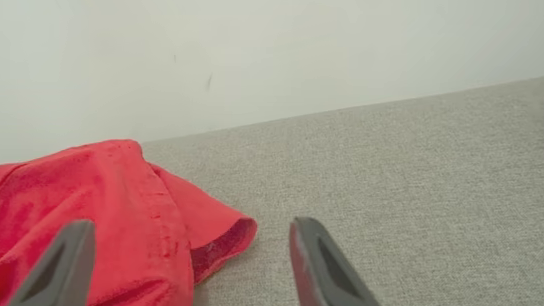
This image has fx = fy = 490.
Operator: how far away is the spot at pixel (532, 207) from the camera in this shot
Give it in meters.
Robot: Its depth is about 0.263 m.
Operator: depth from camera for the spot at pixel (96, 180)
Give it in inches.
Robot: Approximately 9.2 in.
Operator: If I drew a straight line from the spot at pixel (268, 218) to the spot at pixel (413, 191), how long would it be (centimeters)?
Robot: Just about 8.4 cm.
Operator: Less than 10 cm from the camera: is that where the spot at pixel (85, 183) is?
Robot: Nope.
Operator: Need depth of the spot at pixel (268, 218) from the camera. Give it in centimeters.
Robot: 28.7 cm, roughly.
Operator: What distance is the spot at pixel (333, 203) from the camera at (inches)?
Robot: About 11.5 in.
